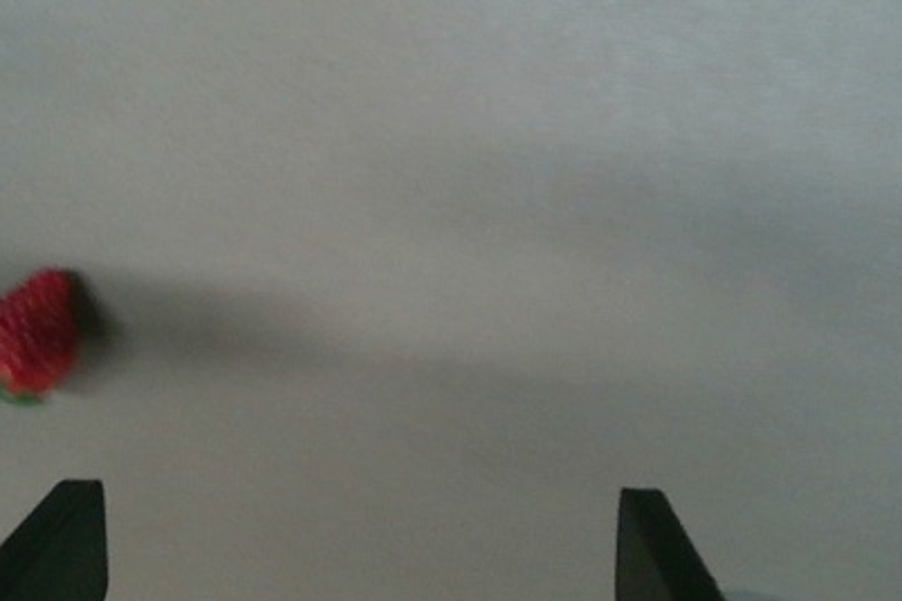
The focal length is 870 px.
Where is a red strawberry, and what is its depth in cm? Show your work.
Location: (19, 339)
Edge pixels: (19, 288), (19, 400)
Size in pixels = 400 - 288 = 112 px
Real size ≈ 3.2 cm
Distance = focal length * real size / size in pixels = 870 * 3.2 / 112 = 24.9 cm
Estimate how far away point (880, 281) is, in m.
0.302
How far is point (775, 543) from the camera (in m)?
0.317
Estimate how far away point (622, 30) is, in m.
0.271
